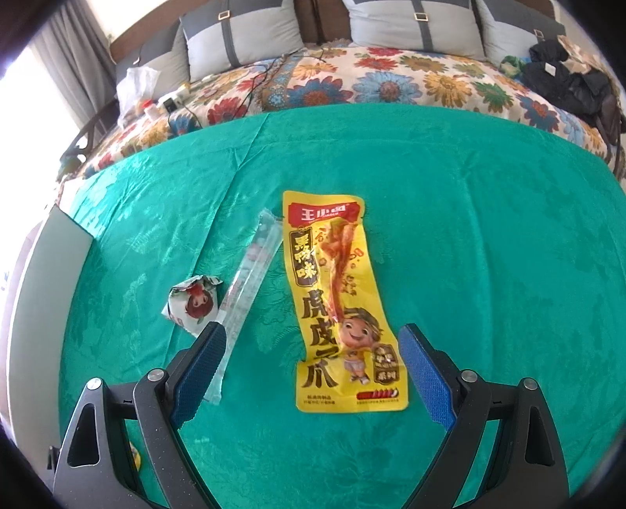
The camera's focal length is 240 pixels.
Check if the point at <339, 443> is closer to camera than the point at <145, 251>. yes
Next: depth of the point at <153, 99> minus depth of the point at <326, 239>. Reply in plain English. Around 65.2 cm, I think.
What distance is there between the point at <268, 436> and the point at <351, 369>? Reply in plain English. Close to 7.4 cm.
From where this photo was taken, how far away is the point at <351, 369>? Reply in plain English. It's 13.6 cm away.
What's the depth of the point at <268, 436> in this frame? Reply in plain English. That's 12.7 cm.
